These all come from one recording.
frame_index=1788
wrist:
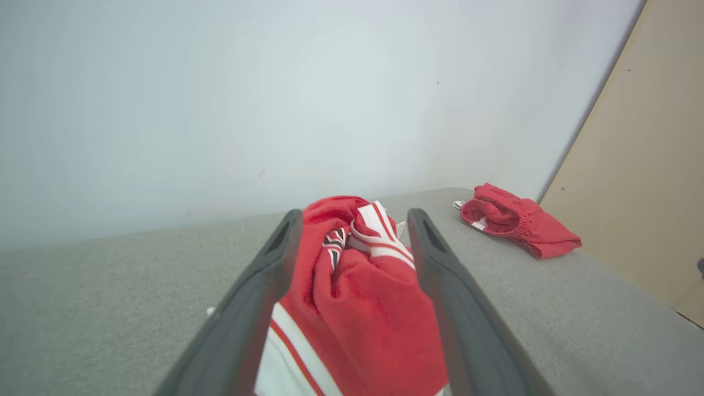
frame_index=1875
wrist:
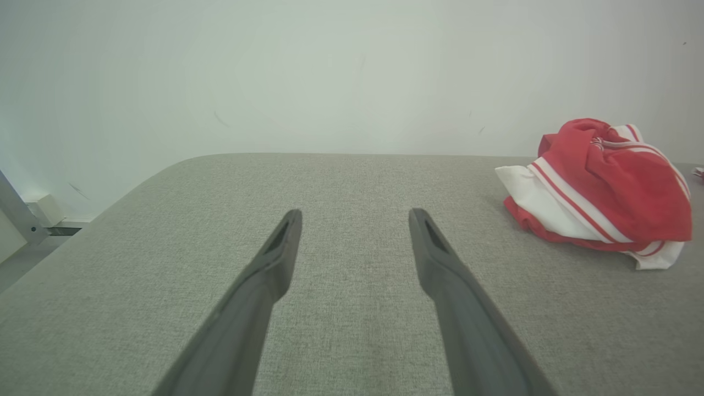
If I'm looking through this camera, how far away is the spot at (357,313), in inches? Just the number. 7.6
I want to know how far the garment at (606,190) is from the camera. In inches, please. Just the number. 8.4
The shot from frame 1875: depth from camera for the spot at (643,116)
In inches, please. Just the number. 22.2
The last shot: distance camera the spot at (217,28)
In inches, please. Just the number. 19.8
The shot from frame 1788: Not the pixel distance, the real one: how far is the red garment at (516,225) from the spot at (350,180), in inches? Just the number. 13.6
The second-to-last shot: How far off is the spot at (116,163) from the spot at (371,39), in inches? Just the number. 18.4
